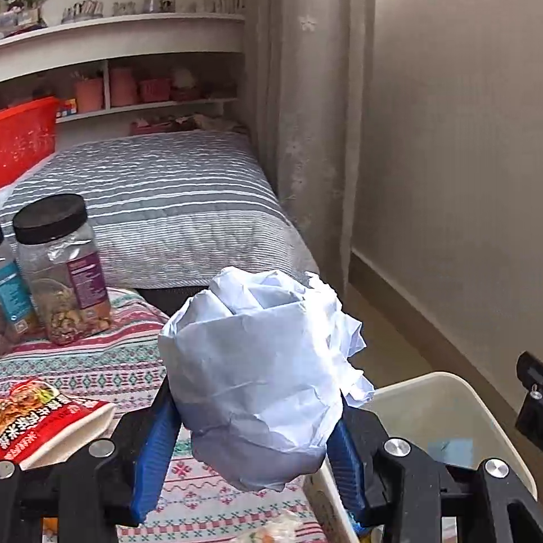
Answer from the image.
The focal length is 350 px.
- distance from camera to the cream plastic bin @ (476,403)? Use centimetres.
- around 33.6cm
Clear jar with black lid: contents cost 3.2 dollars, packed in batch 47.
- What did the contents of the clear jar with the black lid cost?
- 3.2 dollars
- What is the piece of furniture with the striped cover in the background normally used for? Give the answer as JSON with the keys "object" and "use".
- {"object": "bed", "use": "sleeping or resting on"}
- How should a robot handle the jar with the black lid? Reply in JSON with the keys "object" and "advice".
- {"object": "jar with black lid", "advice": "Grip it firmly around the body, keep it upright, and don't lift it by the lid in case it is loose."}
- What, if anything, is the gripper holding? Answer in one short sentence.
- The gripper is holding a crumpled ball of white paper.
